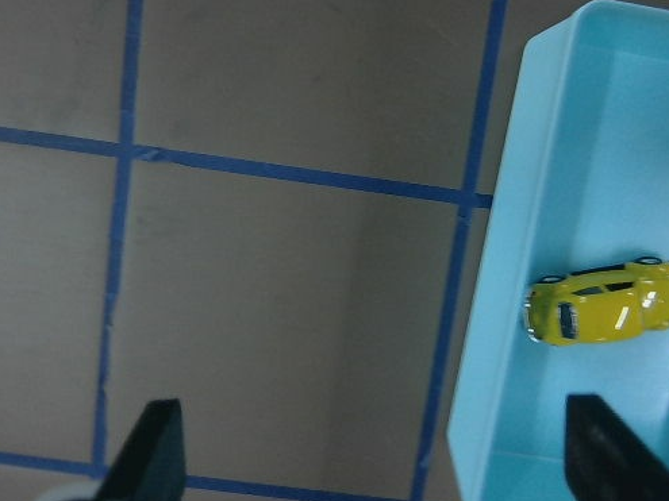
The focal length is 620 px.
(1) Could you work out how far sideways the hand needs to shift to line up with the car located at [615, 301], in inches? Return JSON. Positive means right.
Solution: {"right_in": 7.0}
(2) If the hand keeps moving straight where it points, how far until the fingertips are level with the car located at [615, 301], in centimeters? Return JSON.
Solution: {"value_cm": 24.6}
